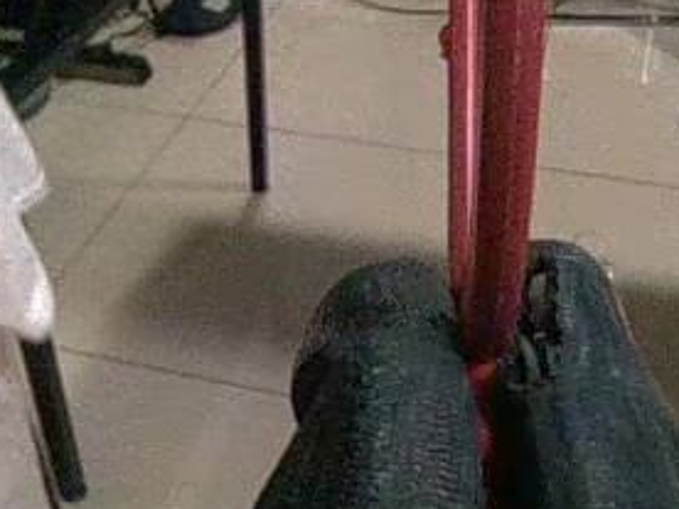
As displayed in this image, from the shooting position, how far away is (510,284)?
0.075 metres

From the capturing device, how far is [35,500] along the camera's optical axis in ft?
2.171

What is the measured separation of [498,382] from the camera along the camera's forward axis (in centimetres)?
7.5

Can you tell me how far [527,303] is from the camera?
3.08 inches

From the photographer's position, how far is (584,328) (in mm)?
75

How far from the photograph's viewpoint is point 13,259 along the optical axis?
1.729 ft

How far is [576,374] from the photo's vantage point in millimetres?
71

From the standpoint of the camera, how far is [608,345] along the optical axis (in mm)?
74

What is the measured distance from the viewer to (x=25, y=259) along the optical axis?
21.13 inches

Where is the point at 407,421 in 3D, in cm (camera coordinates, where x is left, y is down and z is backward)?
(-0.5, 1.1, -6.7)
